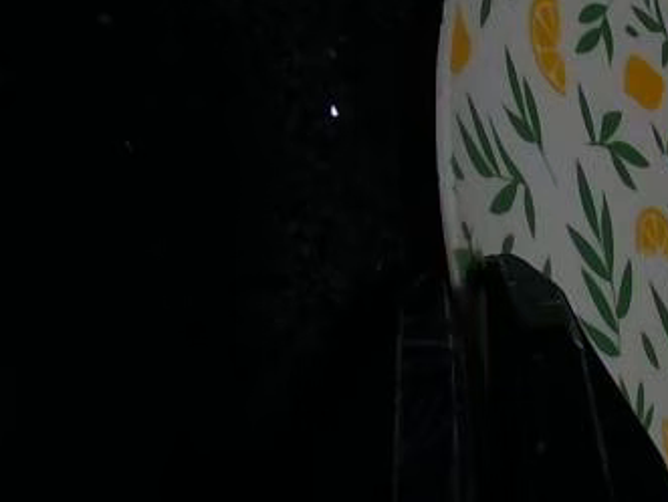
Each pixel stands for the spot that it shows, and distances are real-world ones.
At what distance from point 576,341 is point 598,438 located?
0.051ft

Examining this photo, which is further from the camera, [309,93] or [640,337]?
[640,337]

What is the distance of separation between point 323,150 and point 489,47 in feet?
0.149

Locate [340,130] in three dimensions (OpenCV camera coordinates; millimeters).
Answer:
(1, -17, 114)

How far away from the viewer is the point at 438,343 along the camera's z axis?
0.289ft

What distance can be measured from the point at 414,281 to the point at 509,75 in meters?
0.056

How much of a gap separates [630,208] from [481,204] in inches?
2.13

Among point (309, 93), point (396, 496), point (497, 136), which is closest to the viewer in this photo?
point (396, 496)

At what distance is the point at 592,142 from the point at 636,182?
0.059 feet

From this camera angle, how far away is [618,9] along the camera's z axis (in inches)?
7.09

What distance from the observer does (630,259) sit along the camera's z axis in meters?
0.164

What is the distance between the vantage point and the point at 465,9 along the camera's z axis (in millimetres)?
133

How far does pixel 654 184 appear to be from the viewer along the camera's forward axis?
178mm

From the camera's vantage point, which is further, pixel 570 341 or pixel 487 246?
pixel 487 246

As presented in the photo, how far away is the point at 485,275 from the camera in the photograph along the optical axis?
0.380ft

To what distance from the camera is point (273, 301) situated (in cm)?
10.1

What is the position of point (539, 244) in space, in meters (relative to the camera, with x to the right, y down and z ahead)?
(0.036, -0.001, 0.142)

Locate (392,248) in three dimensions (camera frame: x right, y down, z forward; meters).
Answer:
(0.008, 0.000, 0.117)

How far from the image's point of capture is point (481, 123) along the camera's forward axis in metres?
0.134

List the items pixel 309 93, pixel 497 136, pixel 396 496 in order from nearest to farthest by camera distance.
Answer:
1. pixel 396 496
2. pixel 309 93
3. pixel 497 136

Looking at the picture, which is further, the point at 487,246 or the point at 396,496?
the point at 487,246

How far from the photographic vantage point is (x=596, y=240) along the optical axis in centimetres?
15.6

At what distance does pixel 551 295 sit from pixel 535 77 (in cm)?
6.2
